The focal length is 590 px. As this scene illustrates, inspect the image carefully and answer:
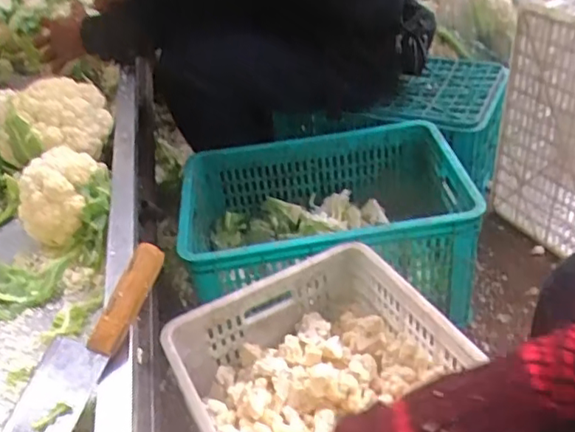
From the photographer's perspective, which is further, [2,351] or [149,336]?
[149,336]

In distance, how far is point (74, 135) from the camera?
0.910 m

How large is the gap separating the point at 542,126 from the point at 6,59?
1.267 metres

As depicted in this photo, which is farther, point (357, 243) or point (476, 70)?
point (476, 70)

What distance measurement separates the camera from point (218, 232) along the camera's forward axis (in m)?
1.275

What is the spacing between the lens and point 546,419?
1.004 ft

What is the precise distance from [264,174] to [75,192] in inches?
21.76

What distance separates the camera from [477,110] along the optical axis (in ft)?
4.297

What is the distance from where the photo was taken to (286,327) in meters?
0.959

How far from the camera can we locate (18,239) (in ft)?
2.801

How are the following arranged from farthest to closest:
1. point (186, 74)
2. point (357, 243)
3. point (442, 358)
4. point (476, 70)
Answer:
point (476, 70)
point (186, 74)
point (357, 243)
point (442, 358)

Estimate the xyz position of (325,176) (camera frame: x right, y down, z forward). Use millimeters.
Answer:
(86, -90, 1328)

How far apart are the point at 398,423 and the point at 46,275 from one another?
55.6 cm

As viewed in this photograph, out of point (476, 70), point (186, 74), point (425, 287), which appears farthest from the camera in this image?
point (476, 70)

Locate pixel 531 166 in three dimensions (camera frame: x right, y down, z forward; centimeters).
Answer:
(60.5, -12.2, 146.0)

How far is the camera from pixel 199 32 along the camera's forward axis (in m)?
1.088

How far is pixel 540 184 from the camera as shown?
153.8 centimetres

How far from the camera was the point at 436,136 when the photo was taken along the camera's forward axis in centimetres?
129.3

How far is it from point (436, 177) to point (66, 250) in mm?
964

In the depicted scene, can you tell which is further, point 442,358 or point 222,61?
point 222,61

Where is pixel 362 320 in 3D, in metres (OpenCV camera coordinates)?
(0.118, 0.163, 0.925)

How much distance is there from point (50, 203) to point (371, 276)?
488 millimetres

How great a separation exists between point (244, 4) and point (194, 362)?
1.944 ft
